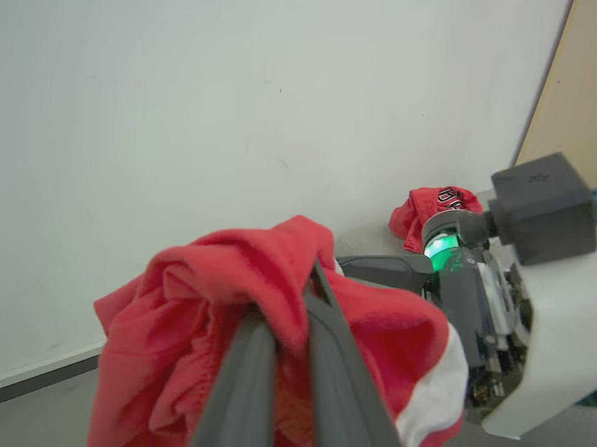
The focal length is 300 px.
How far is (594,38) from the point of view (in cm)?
114.5

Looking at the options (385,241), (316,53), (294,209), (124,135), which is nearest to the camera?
(124,135)

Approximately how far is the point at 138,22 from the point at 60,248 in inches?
16.45

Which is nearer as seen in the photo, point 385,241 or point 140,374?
point 140,374

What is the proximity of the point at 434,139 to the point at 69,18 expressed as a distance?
3.466ft

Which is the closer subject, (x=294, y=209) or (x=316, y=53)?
(x=316, y=53)

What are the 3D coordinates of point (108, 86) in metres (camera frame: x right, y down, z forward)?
(-0.316, -0.229, 0.490)

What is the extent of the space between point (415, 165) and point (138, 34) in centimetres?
91.1

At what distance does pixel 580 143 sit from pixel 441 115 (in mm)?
687

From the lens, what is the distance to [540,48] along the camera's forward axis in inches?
50.80

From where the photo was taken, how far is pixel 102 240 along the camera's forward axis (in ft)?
1.86

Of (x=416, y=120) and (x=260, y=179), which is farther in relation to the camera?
(x=416, y=120)

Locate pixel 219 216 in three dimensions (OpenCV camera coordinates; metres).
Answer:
(-0.185, -0.015, 0.708)

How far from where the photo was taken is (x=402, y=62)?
86.4cm

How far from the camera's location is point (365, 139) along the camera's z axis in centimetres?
89.6

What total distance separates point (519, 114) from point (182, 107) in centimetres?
152.8

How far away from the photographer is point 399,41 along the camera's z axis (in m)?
0.83

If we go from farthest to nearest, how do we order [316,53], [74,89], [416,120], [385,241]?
[416,120] → [316,53] → [385,241] → [74,89]

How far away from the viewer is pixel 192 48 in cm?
54.6

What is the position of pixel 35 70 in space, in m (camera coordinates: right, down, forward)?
(-0.393, -0.231, 0.427)

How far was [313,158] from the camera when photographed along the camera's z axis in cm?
81.0

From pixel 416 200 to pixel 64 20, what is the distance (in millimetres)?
629

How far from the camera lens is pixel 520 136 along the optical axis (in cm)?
152.7
